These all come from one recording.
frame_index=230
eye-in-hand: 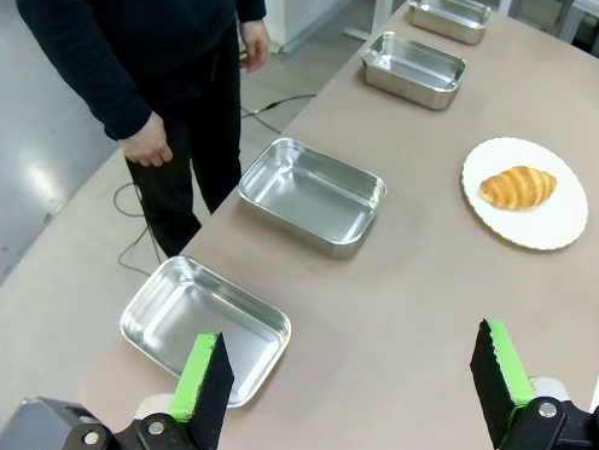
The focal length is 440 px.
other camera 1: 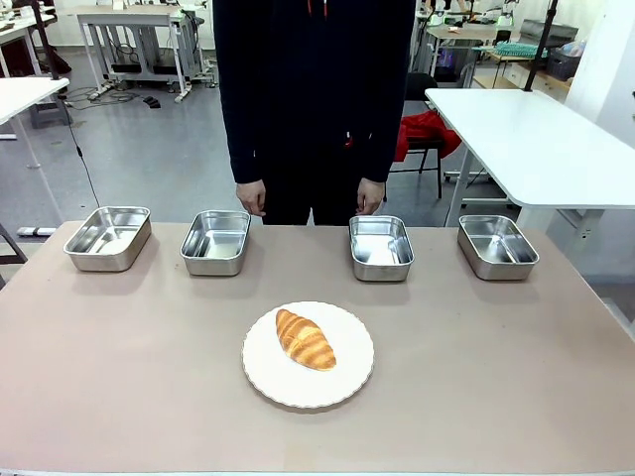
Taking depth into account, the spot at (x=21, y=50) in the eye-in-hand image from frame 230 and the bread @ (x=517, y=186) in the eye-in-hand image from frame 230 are 3224 millimetres apart.
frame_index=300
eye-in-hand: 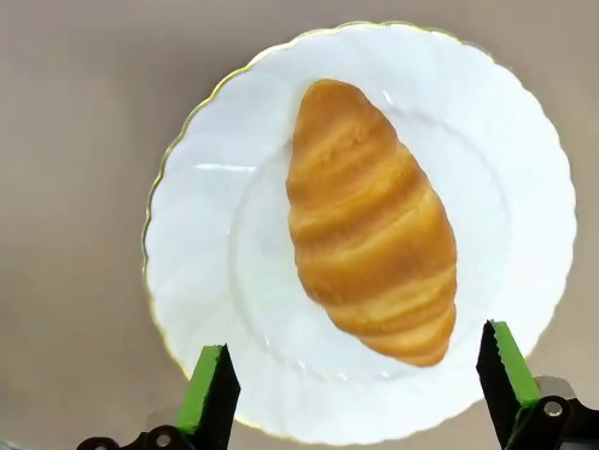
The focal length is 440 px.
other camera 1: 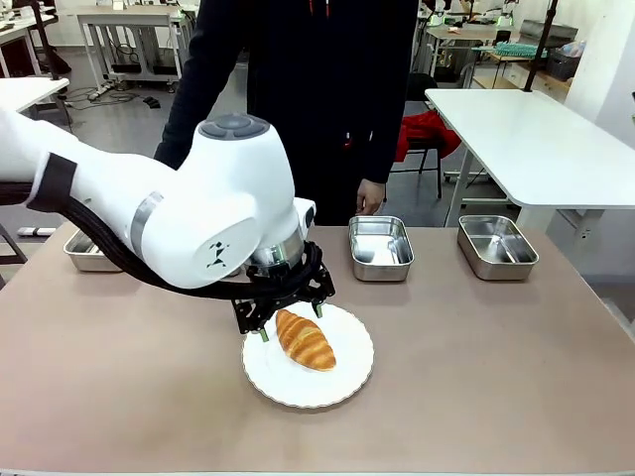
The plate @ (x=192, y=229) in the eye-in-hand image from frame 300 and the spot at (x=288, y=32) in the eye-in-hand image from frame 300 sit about 98 millimetres from each other.
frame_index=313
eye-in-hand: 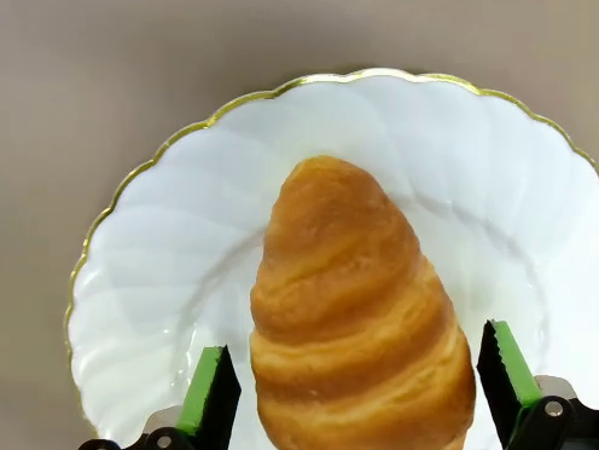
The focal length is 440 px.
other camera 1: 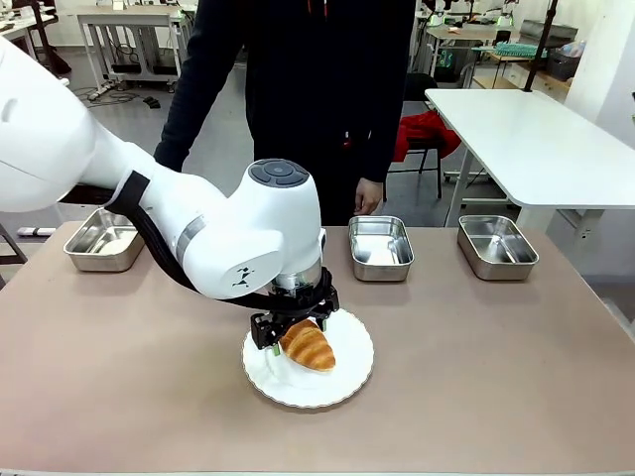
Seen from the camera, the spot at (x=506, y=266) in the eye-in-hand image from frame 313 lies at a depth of 139 millimetres.
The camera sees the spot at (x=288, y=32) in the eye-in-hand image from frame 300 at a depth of 182 millimetres.
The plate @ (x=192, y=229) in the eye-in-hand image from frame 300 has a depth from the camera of 192 millimetres.
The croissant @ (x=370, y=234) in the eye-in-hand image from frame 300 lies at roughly 167 millimetres from the camera.
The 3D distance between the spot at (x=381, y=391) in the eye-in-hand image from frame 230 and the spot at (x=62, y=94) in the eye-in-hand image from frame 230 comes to 2425 millimetres.
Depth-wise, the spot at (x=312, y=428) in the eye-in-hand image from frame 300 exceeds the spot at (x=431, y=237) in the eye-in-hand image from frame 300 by 66 millimetres.
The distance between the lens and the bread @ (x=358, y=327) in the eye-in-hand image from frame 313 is 107 millimetres.
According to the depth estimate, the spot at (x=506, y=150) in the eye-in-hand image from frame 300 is 197 millimetres from the camera.
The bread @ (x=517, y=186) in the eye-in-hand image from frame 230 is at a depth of 609 millimetres.
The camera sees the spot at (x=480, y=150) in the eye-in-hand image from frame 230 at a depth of 679 millimetres.
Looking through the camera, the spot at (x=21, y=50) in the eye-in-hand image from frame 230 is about 2508 millimetres away.
